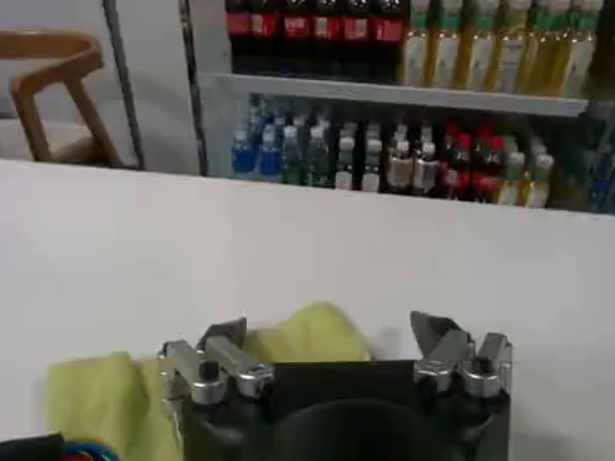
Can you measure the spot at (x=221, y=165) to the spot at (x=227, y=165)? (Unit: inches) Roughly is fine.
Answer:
Around 1 inch
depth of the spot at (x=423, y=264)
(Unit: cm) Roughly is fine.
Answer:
Around 28 centimetres
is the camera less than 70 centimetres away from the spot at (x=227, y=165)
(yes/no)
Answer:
No
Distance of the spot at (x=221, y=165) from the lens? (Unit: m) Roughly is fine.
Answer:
Around 1.21 metres
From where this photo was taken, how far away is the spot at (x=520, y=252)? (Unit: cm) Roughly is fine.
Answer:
Around 29 centimetres
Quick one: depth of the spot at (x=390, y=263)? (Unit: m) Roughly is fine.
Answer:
Around 0.28 metres
